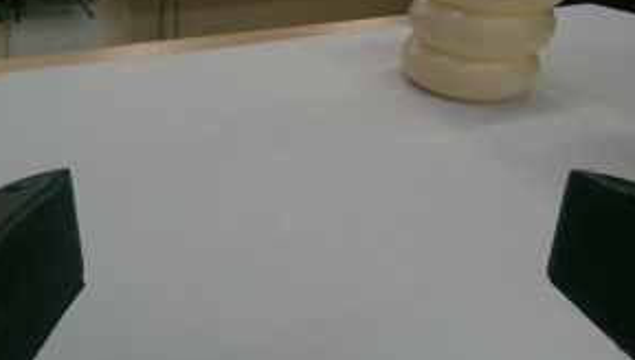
### Which has the lower depth value, the spot at pixel 306,233 or the spot at pixel 104,347?
The spot at pixel 104,347 is nearer the lens.

### Report the depth value at the point located at 484,20. Round it.
Maybe 34 cm.

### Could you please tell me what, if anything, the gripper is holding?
Nothing, it's empty

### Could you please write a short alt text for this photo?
A cream-coloured ribbed object stands near the far edge of a white surface, with two dark gripper fingers in the foreground.

### How far away does the spot at pixel 587,115 sit from the point where this was shot? Round it.
It's about 37 cm away.

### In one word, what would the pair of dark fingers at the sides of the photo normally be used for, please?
Gripping

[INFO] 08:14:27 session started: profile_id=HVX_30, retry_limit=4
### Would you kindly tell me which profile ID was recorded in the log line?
The profile ID recorded in the log line is HVX_30.

